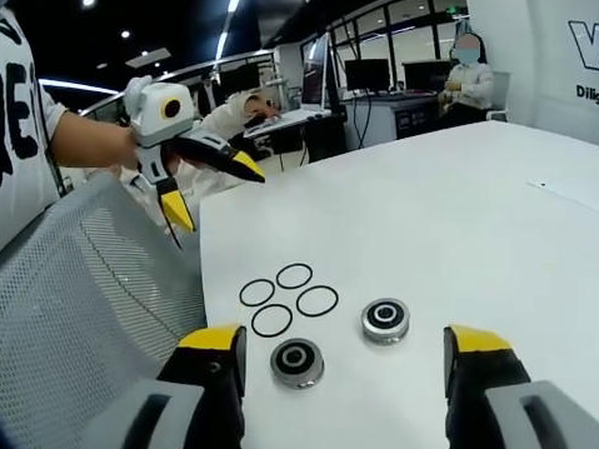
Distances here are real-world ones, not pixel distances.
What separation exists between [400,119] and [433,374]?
218.3cm

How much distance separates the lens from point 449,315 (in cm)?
20.3

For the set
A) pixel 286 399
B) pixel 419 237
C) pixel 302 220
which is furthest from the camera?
pixel 302 220

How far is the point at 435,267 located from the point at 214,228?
1.217 ft

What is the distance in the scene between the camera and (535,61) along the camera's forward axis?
1135mm

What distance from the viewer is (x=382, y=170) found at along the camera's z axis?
548 mm

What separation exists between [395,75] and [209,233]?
12.994 feet

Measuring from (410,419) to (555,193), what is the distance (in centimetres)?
46.0

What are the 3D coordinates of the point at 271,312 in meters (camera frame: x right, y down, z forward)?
(-0.030, 0.091, 0.265)

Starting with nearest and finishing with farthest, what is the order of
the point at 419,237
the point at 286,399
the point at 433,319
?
the point at 286,399, the point at 433,319, the point at 419,237

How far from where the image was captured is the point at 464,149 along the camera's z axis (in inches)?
23.07

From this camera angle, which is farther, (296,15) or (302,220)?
(296,15)

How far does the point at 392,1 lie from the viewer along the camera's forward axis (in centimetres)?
275.1

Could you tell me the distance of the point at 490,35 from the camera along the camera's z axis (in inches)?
55.09

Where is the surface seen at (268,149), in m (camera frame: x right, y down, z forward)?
(-0.433, -0.992, 3.428)

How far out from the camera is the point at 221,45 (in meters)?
3.83

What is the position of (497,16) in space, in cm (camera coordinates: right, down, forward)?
(161.9, -177.3, 123.3)

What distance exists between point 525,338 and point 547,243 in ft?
0.54

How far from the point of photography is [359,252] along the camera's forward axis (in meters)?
0.32

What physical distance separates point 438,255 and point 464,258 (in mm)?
32

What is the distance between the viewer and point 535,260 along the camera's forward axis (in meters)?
0.21

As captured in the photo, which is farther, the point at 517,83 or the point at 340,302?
the point at 517,83

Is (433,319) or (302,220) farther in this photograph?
(302,220)
